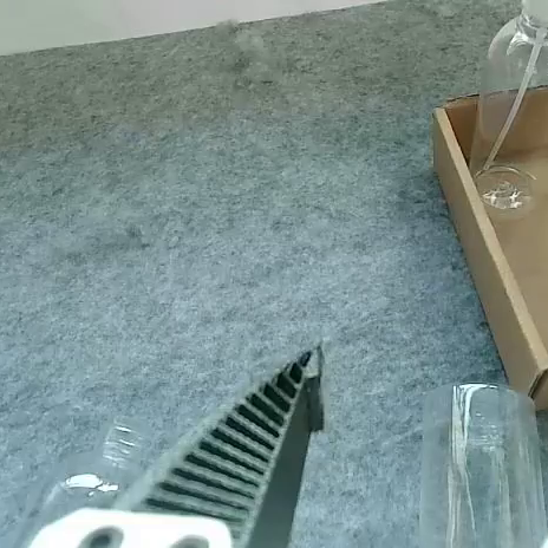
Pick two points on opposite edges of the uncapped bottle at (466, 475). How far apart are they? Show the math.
True span ≈ 4.6 cm
Opposite edges: (421, 475), (541, 475)
Span in pixels = 541 - 421 = 120 px
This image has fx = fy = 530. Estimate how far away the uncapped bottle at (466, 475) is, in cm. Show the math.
Distance = focal length * true span / span in pixels = 530 * 4.6 / 120 = 20.3 cm
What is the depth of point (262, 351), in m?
0.244
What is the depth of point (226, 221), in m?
0.290
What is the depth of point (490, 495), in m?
0.204
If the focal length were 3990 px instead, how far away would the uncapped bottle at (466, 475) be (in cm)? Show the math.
Distance = focal length * true span / span in pixels = 3990 * 4.6 / 120 = 152.9 cm
